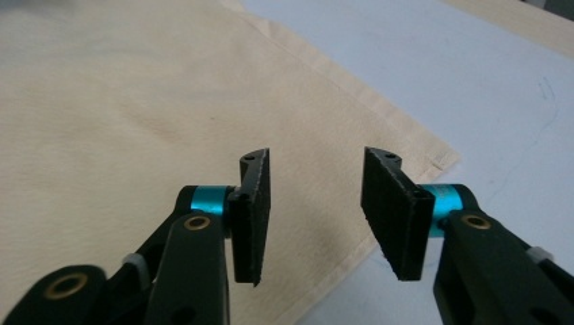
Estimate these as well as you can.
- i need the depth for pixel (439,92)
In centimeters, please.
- 19.0 centimeters
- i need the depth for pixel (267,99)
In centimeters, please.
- 19.3 centimeters
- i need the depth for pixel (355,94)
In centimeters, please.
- 19.2 centimeters
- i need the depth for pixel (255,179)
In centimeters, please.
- 8.4 centimeters
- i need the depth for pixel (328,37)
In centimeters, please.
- 22.1 centimeters
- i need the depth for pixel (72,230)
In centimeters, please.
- 15.5 centimeters
